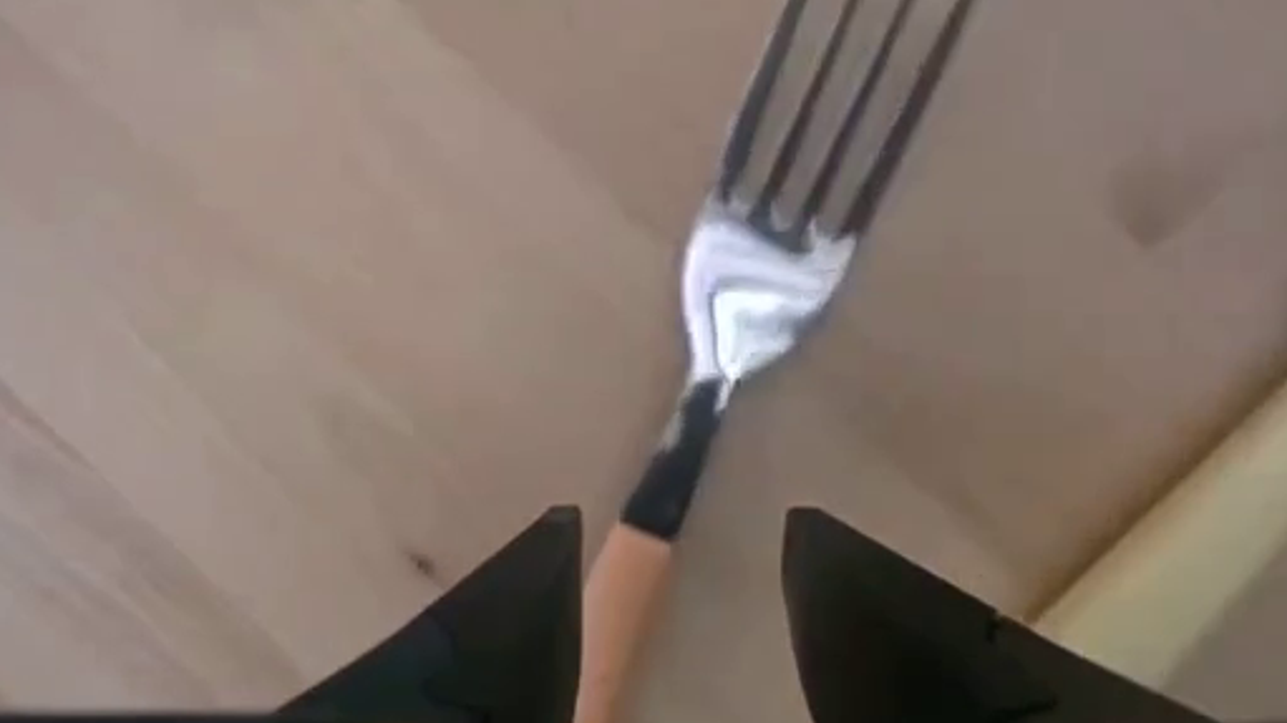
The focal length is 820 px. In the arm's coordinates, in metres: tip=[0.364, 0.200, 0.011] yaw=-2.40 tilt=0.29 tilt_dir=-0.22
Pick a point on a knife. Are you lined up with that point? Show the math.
Knife: pixel (1149, 600)
Spot straight below the gripper: (700, 521)
Gap right in the image ≈ 0.059 m
Gap up in the image ≈ -0.007 m
Image right, in the arm's axes = (cos(yaw), sin(yaw)) = (cos(-2.40), sin(-2.40)) = (-0.737, -0.675)
Image up, in the arm's axes = (-sin(yaw), cos(yaw)) = (0.675, -0.737)
Move = gap right × image right + gap up × image up = 0.059 × (-0.737, -0.675) + (-0.007) × (0.675, -0.737) = (-0.048, -0.035) m
New position = tip + move = (0.364, 0.200) + (-0.048, -0.035) = (0.316, 0.165) m
Distance to move = √((-0.048)² + (-0.035)²) = 0.059 m
Lined up (within 0.02 m)? 0.059 ≥ 0.02, so no
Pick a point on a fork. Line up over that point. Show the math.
Fork: pixel (766, 248)
Spot straight below the gripper: (700, 521)
Gap right in the image ≈ 0.007 m
Gap up in the image ≈ 0.039 m
Image right, in the arm's axes = (cos(yaw), sin(yaw)) = (cos(-2.40), sin(-2.40)) = (-0.737, -0.675)
Image up, in the arm's axes = (-sin(yaw), cos(yaw)) = (0.675, -0.737)
Move = gap right × image right + gap up × image up = 0.007 × (-0.737, -0.675) + 0.039 × (0.675, -0.737) = (0.021, -0.033) m
New position = tip + move = (0.364, 0.200) + (0.021, -0.033) = (0.385, 0.167) m
Distance to move = √(0.021² + (-0.033)²) = 0.039 m
Lined up before moving (within 0.02 m)? 0.039 ≥ 0.02, so no
